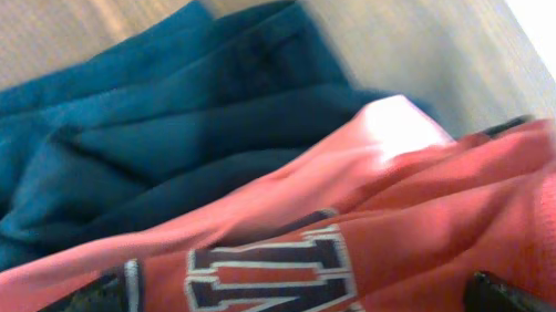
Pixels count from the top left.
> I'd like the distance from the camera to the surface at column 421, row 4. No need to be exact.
31 centimeters
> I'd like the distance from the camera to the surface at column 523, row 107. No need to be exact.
34 centimeters
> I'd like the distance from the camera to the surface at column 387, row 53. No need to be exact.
28 centimeters
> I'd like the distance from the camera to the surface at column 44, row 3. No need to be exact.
19 centimeters
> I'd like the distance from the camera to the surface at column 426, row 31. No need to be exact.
31 centimeters
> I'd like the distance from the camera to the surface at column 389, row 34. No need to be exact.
29 centimeters
